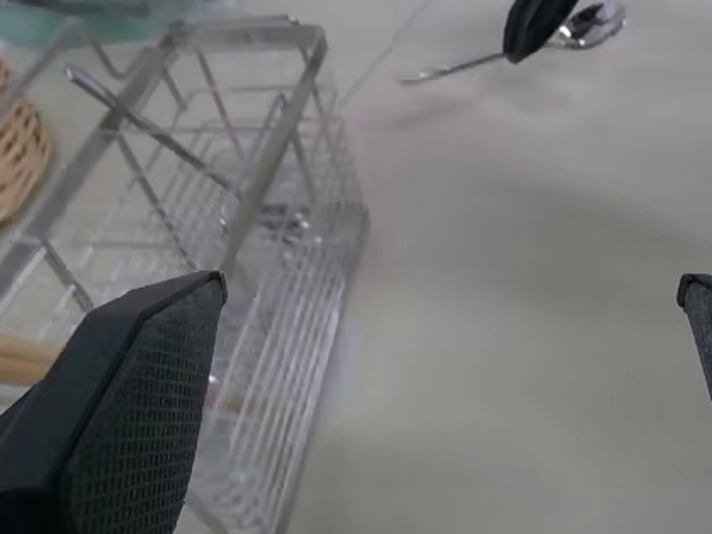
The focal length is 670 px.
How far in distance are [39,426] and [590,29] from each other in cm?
49.1

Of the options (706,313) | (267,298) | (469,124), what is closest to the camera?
(706,313)

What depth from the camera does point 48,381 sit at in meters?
0.068

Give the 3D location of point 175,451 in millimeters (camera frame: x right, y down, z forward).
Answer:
(-21, 22, 82)

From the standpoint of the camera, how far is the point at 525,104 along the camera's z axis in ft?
1.451

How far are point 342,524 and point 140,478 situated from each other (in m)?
0.229

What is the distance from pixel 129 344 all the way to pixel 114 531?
18 millimetres

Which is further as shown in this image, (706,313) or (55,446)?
(706,313)

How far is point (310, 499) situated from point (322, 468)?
0.047 ft

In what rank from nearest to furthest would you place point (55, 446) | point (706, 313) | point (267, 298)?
point (55, 446)
point (706, 313)
point (267, 298)

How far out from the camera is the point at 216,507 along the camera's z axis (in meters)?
0.266

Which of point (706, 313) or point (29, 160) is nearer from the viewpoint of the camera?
point (706, 313)

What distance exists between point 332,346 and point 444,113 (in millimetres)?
194

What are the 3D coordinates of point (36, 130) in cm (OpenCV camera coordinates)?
(-22.7, -9.7, 48.6)

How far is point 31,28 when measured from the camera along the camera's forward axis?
0.594m

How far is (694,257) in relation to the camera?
0.335m

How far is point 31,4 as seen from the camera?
1.892 feet

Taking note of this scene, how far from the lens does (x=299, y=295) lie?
323 millimetres

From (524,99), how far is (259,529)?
31.5cm

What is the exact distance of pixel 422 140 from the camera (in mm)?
436

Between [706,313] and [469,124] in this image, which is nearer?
[706,313]

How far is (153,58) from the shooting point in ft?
1.012

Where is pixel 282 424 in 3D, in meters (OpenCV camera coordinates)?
(-0.032, 0.069, 0.300)
